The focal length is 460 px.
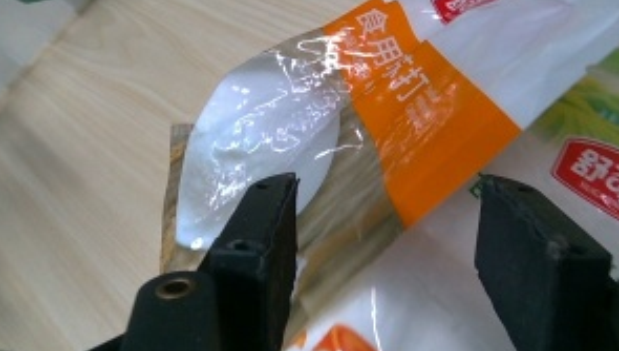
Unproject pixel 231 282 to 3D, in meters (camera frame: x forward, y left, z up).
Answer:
(0.072, 0.012, -0.017)

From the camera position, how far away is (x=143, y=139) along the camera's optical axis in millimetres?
268

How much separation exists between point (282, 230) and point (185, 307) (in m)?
0.025

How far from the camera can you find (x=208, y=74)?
0.270m

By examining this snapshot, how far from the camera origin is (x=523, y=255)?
0.077 meters

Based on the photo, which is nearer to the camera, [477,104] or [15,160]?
[477,104]

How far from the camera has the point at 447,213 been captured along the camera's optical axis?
13.5cm

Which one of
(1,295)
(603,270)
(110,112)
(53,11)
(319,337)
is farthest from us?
(53,11)

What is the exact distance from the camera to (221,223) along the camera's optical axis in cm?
16.9

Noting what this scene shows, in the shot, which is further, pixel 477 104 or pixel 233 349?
pixel 477 104

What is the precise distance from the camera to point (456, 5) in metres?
0.191

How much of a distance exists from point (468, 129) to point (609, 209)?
0.047m

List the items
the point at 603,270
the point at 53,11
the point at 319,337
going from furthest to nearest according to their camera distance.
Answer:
the point at 53,11 > the point at 319,337 > the point at 603,270

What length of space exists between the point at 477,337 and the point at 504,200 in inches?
1.80

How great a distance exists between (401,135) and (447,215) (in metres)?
0.030

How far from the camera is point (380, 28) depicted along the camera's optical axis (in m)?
0.194

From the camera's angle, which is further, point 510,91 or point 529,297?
point 510,91

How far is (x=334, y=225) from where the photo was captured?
14.1 centimetres

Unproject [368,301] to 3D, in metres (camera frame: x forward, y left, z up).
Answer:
(0.126, -0.017, -0.035)

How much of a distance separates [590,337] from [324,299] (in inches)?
2.98

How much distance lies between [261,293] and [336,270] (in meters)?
0.065

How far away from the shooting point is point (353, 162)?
15.3 centimetres

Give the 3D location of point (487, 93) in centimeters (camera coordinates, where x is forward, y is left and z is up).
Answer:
(13.5, -5.5, 2.5)
